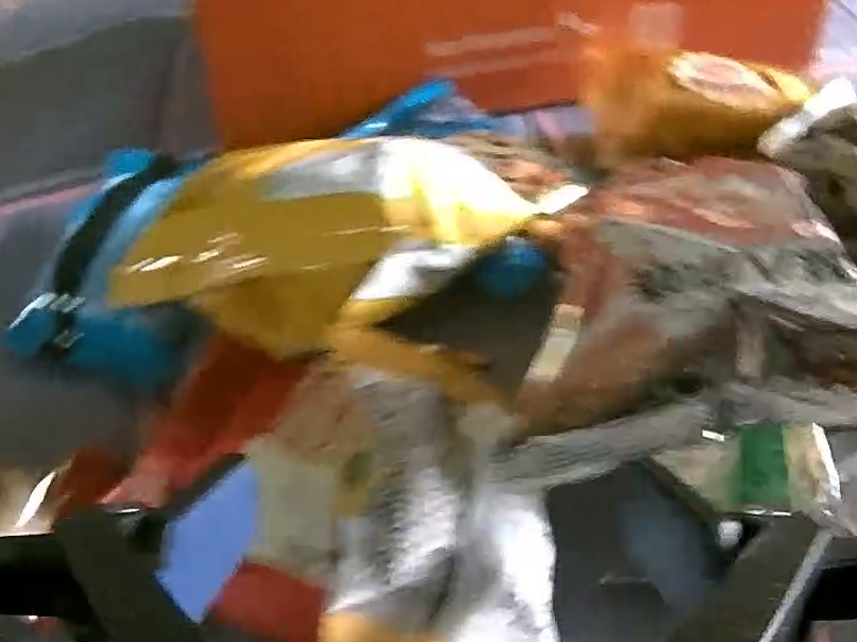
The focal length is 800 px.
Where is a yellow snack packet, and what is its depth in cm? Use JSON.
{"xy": [307, 243], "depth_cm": 17.8}
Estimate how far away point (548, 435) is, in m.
0.170
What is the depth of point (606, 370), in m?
0.166
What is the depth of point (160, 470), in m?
0.187
